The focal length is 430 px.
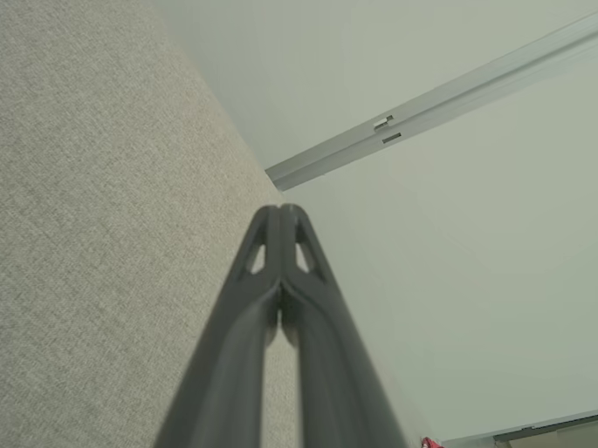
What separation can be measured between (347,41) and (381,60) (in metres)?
0.068

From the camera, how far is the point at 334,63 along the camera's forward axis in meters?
0.717

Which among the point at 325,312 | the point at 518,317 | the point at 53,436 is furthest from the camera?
the point at 518,317

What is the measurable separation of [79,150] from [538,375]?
4.135ft

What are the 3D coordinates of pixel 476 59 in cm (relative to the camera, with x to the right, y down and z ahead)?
(29.3, -27.3, 70.8)

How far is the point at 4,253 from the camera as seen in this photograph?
17.1cm

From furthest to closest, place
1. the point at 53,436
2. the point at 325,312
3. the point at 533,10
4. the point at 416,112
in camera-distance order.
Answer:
the point at 416,112
the point at 533,10
the point at 53,436
the point at 325,312

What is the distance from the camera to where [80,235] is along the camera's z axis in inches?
8.20

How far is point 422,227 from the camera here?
91.7 centimetres

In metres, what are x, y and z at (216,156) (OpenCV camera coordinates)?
(-0.073, -0.061, 0.373)

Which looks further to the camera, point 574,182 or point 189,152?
point 574,182

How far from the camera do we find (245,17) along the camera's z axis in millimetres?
677

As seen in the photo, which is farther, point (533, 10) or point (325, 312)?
point (533, 10)

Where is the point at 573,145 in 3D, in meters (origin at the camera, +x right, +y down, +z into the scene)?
(0.500, -0.144, 0.797)

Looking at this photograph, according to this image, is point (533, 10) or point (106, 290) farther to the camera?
point (533, 10)

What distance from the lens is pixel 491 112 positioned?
0.768 metres

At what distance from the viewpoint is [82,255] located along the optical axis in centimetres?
20.5

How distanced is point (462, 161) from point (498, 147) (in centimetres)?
6.6

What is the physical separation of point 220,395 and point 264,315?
1.8 cm

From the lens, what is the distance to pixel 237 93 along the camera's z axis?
2.472 ft

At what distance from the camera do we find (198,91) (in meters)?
0.396

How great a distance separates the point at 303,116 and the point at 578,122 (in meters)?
0.485

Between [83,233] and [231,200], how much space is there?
0.166 m
